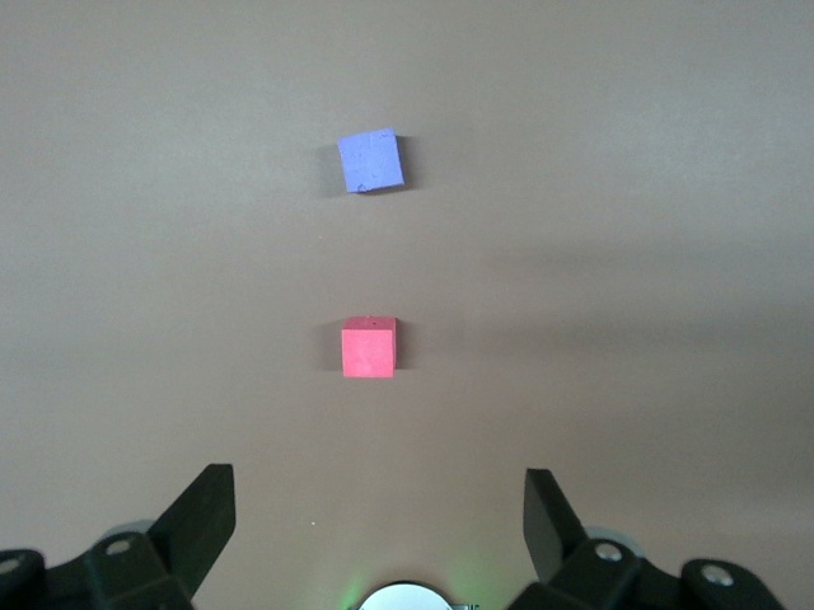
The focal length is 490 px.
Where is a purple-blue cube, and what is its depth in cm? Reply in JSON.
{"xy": [370, 163], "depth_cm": 53.2}
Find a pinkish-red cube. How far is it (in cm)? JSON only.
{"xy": [369, 347], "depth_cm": 58.1}
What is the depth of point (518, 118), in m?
0.57
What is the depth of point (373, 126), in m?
0.58
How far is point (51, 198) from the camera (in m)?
0.60
